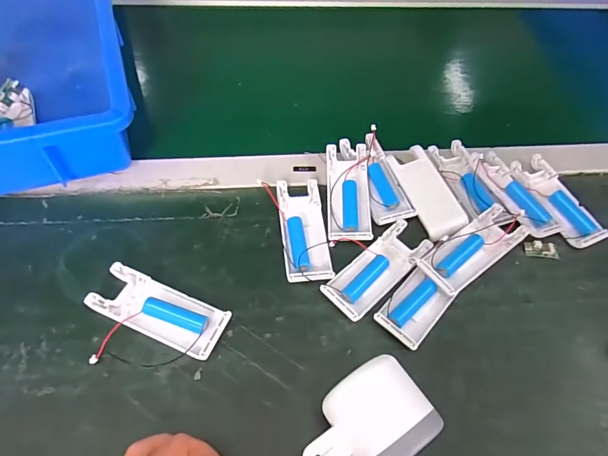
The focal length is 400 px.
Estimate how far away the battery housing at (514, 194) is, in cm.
39.1
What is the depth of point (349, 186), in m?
0.369
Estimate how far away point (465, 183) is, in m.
0.392
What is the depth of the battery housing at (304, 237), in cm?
35.6
